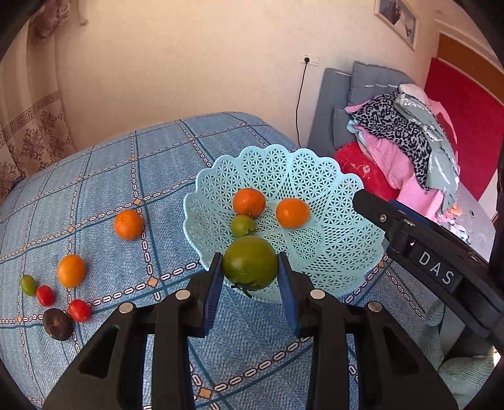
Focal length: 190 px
Input: Is the oval orange fruit located at <293, 212> small enough across to fit a 3 inches opening?
Output: Yes
Input: Is the green tomato located at <249, 261> small enough across to fit a 2.6 inches opening?
Output: Yes
Input: Kindly provide the distance between the light blue basket located at <336, 247> and the oval orange fruit located at <293, 212>. (in inches)
Output: 2.7 inches
Input: What's the camera's distance to the oval orange fruit located at <293, 212> (inches)?
Output: 8.4 inches
